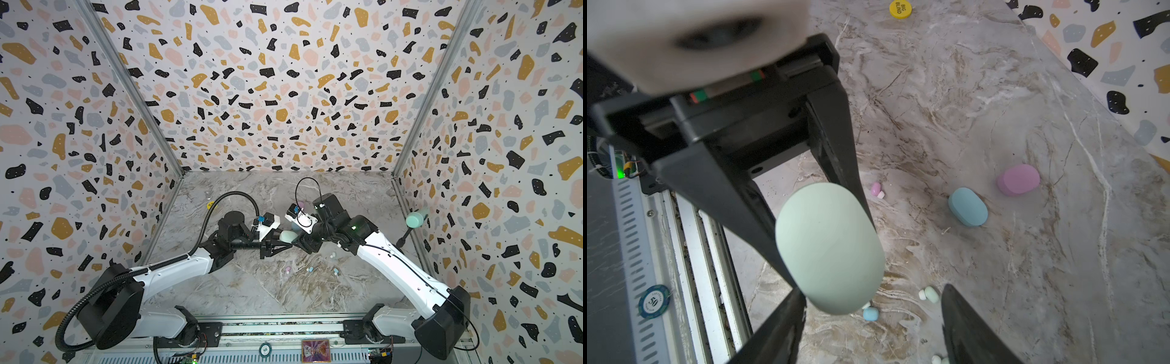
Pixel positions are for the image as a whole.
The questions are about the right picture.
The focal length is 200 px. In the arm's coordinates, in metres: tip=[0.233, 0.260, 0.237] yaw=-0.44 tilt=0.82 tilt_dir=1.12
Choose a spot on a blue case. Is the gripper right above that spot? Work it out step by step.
Blue case: at (967, 205)
Spot straight below the gripper: (871, 296)
Gap right in the image ≈ 0.147 m
Gap up in the image ≈ 0.086 m
Image right, in the arm's axes = (cos(yaw), sin(yaw)) = (cos(-0.44), sin(-0.44)) = (0.905, -0.426)
Image up, in the arm's axes = (-sin(yaw), cos(yaw)) = (0.426, 0.905)
Move = gap right × image right + gap up × image up = 0.147 × (0.905, -0.426) + 0.086 × (0.426, 0.905) = (0.170, 0.015) m
Goal = tip + move = (0.233, 0.260) + (0.170, 0.015) = (0.403, 0.275) m
Distance to move = √(0.170² + 0.015²) = 0.171 m
Lined up (within 0.02 m)? 0.171 ≥ 0.02, so no
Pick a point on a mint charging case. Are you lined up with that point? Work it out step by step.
Mint charging case: at (829, 248)
Spot straight below the gripper: (871, 296)
Gap right in the image ≈ -0.019 m
Gap up in the image ≈ 0.020 m
Image right, in the arm's axes = (cos(yaw), sin(yaw)) = (cos(-0.44), sin(-0.44)) = (0.905, -0.426)
Image up, in the arm's axes = (-sin(yaw), cos(yaw)) = (0.426, 0.905)
Move = gap right × image right + gap up × image up = -0.019 × (0.905, -0.426) + 0.020 × (0.426, 0.905) = (-0.009, 0.026) m
Goal = tip + move = (0.233, 0.260) + (-0.009, 0.026) = (0.224, 0.286) m
Distance to move = √((-0.009)² + 0.026²) = 0.028 m
Lined up (within 0.02 m)? 0.028 ≥ 0.02, so no
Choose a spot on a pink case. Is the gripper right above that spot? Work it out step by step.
Pink case: at (1018, 180)
Spot straight below the gripper: (871, 296)
Gap right in the image ≈ 0.233 m
Gap up in the image ≈ 0.124 m
Image right, in the arm's axes = (cos(yaw), sin(yaw)) = (cos(-0.44), sin(-0.44)) = (0.905, -0.426)
Image up, in the arm's axes = (-sin(yaw), cos(yaw)) = (0.426, 0.905)
Move = gap right × image right + gap up × image up = 0.233 × (0.905, -0.426) + 0.124 × (0.426, 0.905) = (0.264, 0.013) m
Goal = tip + move = (0.233, 0.260) + (0.264, 0.013) = (0.497, 0.273) m
Distance to move = √(0.264² + 0.013²) = 0.264 m
Lined up (within 0.02 m)? 0.264 ≥ 0.02, so no
